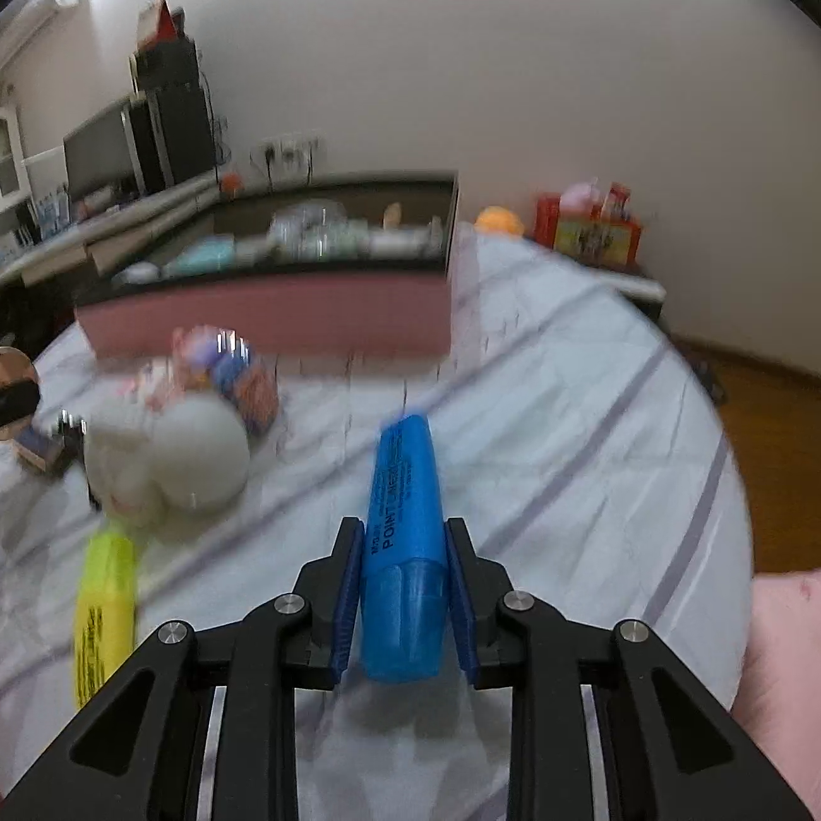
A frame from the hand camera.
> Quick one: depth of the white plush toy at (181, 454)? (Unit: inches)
around 4.8 in
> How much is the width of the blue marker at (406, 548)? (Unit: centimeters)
around 2.2 cm
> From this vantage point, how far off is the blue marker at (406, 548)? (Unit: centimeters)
around 10.1 cm
